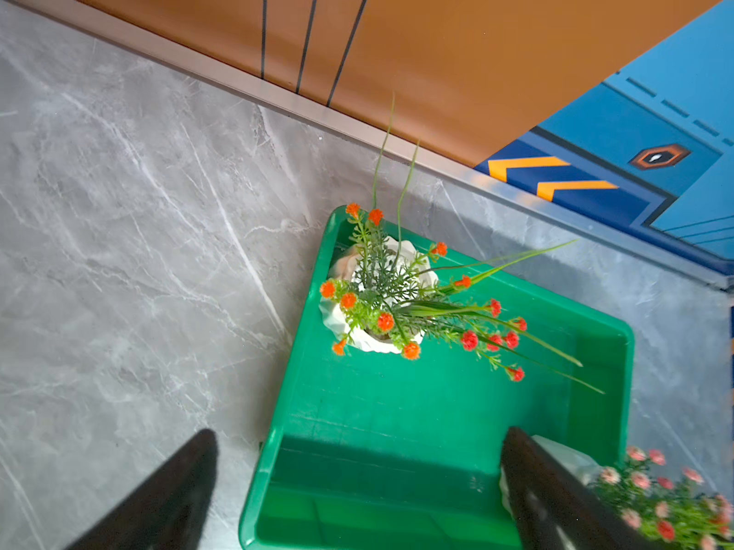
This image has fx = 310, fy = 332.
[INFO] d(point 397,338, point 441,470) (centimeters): 21.4
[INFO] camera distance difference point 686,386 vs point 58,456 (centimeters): 25.1
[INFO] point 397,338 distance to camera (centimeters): 19.1
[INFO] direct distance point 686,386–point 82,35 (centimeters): 84.0
